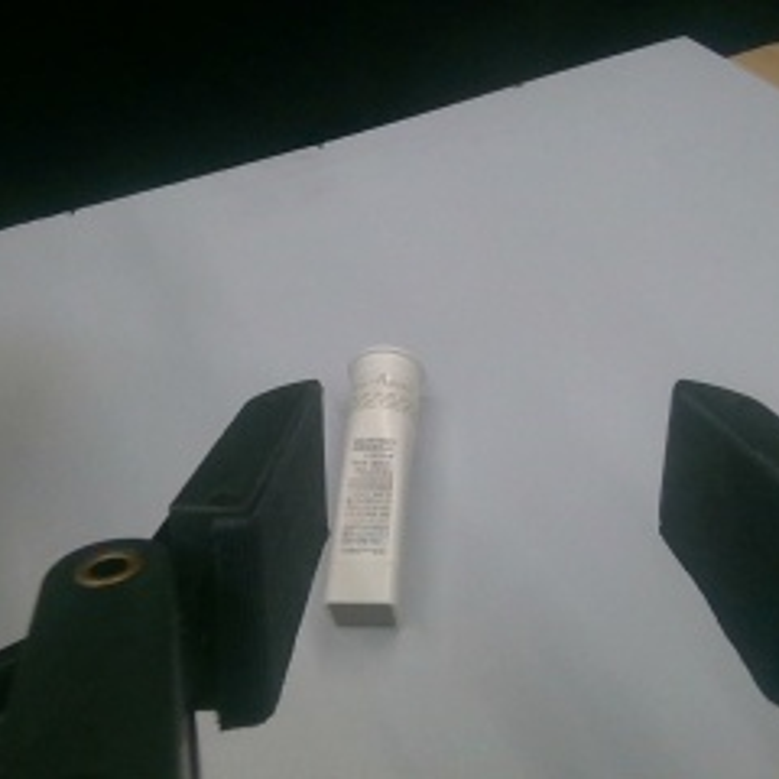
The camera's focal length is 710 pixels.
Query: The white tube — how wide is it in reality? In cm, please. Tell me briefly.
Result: A grasp on the white tube requires a jaw opening of about 1.9 centimetres.
